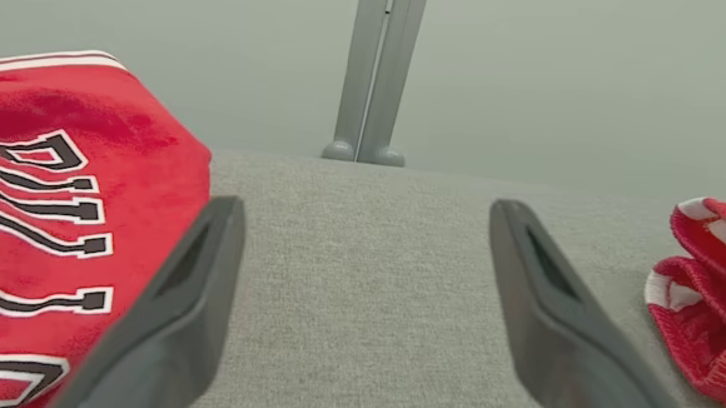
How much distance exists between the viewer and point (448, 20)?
71.1 centimetres

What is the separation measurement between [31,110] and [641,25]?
2.296 ft

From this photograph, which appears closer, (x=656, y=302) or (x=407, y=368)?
(x=407, y=368)

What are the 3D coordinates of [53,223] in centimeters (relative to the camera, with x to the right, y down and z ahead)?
(-11.5, 0.7, 22.4)

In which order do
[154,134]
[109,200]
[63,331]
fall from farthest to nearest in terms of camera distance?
1. [154,134]
2. [109,200]
3. [63,331]

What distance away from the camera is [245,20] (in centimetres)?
68.8

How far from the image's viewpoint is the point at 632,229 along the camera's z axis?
1.466 feet

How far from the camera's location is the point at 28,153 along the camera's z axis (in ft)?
0.837

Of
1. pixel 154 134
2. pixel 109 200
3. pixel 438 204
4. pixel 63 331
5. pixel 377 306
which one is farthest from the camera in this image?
pixel 438 204

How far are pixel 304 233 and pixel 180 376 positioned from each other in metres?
0.276

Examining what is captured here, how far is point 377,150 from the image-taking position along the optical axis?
2.596 ft

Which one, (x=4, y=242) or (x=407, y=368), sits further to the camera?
(x=407, y=368)

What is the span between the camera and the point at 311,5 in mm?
686

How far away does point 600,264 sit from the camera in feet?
1.273

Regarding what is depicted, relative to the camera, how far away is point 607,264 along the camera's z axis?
15.37 inches

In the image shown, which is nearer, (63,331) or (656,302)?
(63,331)

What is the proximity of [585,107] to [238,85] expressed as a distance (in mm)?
440

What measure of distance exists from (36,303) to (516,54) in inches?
25.79

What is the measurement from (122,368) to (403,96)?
70.6 centimetres

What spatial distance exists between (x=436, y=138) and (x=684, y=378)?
1.710 ft

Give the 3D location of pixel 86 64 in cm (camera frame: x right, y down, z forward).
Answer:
(-13.8, -7.1, 30.2)

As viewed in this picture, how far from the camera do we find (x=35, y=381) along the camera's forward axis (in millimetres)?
179

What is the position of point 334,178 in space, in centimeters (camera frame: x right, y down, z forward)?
(-1.9, -1.8, 43.2)
